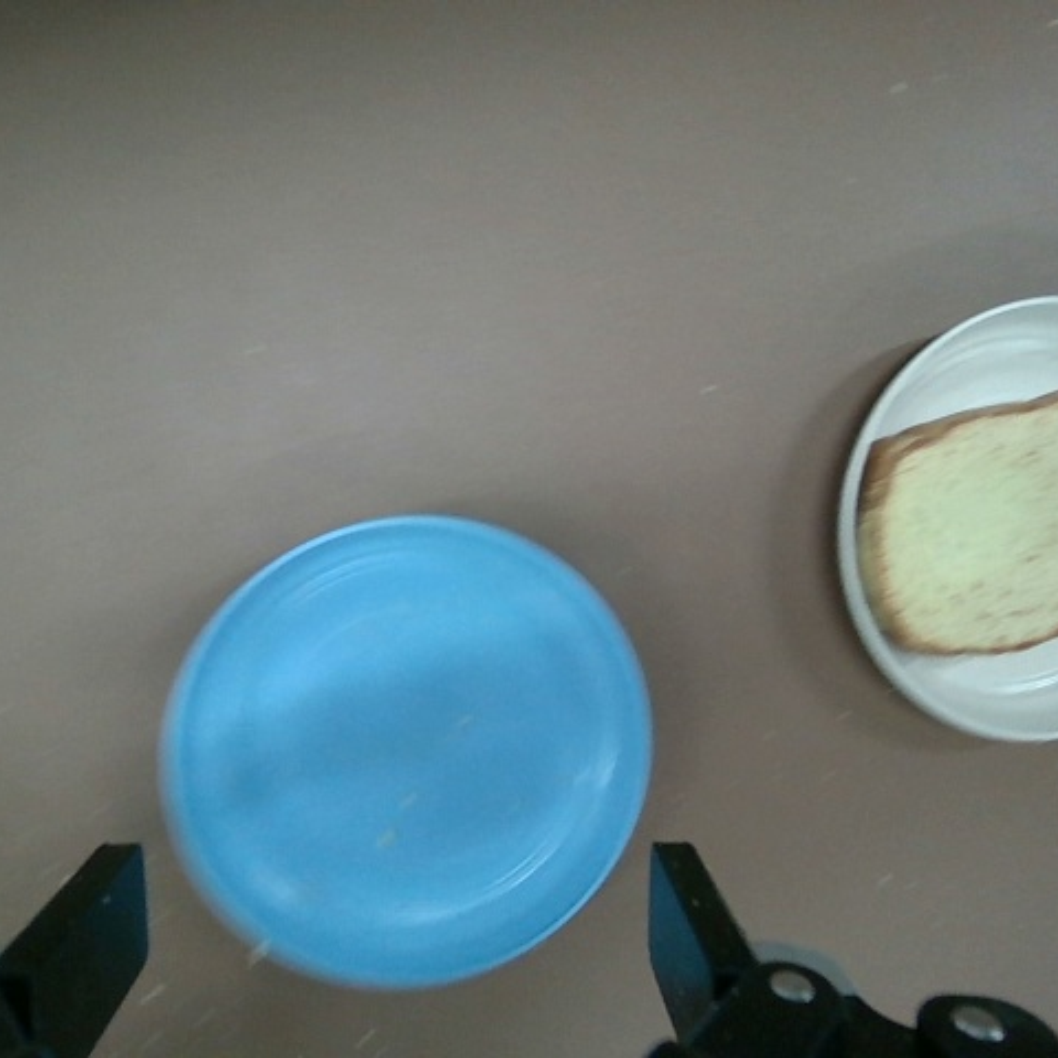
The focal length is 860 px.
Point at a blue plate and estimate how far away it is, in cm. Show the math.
Location: (406, 737)
Opposite edges: (189, 876), (622, 629)
Apparent size = sqrt((622 - 189)**2 + (876 - 629)**2) = 498 px
Actual size ~ 20.5 cm
Depth = focal length * actual size / apparent size = 860 * 20.5 / 498 = 35.4 cm
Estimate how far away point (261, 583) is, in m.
0.346
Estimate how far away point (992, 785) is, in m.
0.415
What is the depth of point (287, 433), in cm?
36.3
